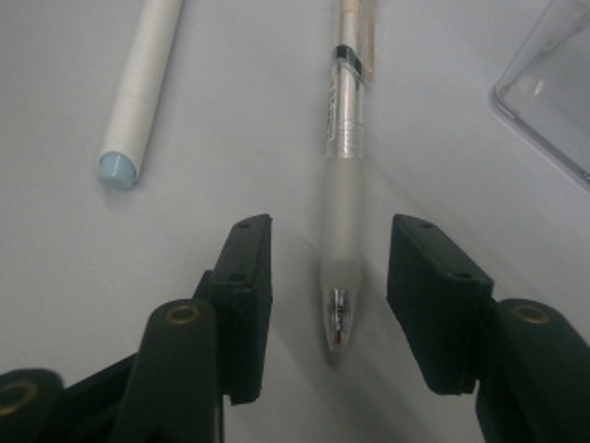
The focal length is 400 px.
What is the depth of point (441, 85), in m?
0.140
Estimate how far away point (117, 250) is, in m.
0.124
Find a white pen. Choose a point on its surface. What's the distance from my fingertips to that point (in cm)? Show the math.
Where the fingertips would meet: pixel (319, 244), depth ≈ 11.2 cm
White pen: pixel (340, 255), depth ≈ 11.4 cm
Ahead = object depth − fingertip depth = 11.4 − 11.2 = 0.2 cm
Right of the fingertips ≈ 0.6 cm
Down from the fingertips ≈ 0.3 cm
Total distance = √(ahead² + right² + down²) = √(0.2² + 0.6² + 0.3²) = 0.7 cm
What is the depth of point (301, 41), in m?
0.149
